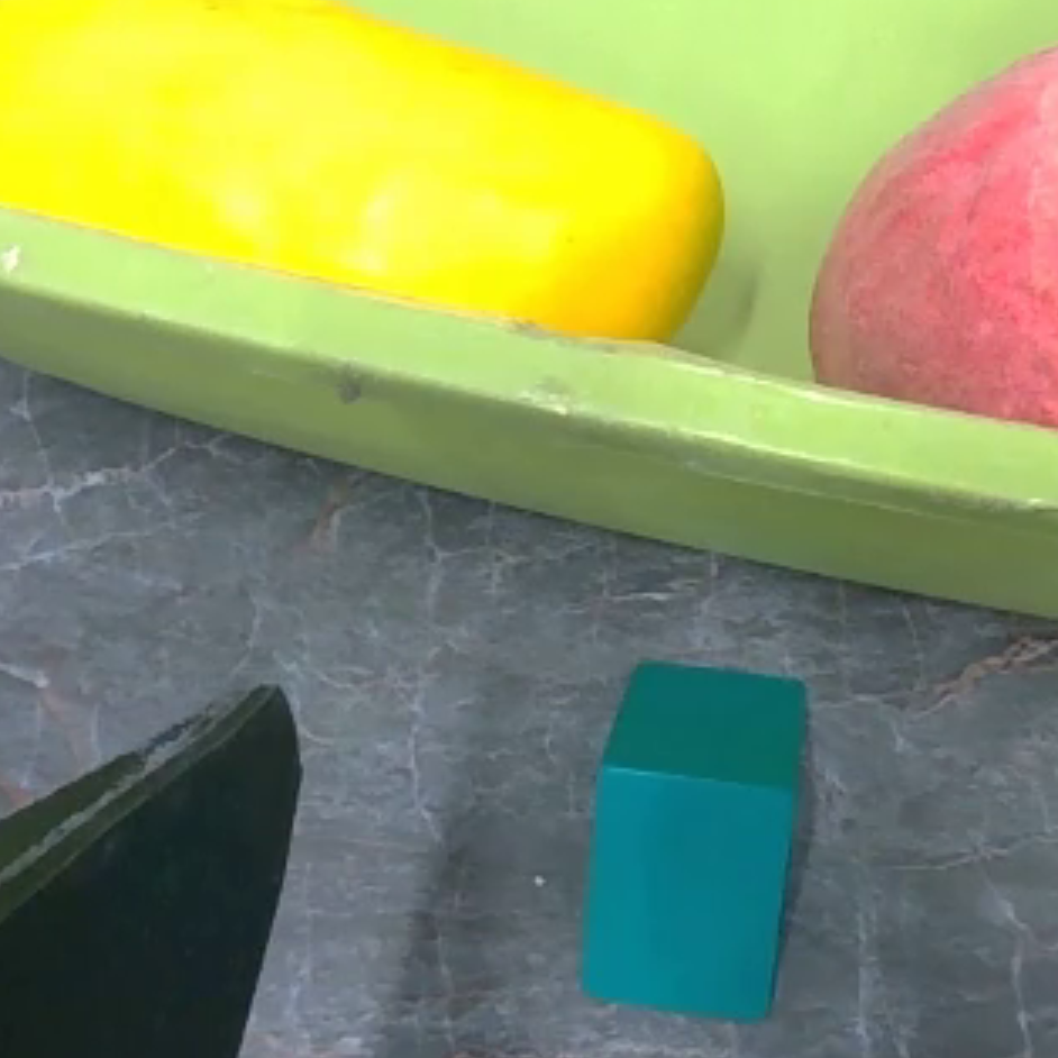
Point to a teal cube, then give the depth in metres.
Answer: x=699, y=837, 0.185 m
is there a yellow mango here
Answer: Yep
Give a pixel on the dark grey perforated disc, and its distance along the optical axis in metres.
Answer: Dark grey perforated disc not visible
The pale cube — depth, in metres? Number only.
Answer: Not in this picture
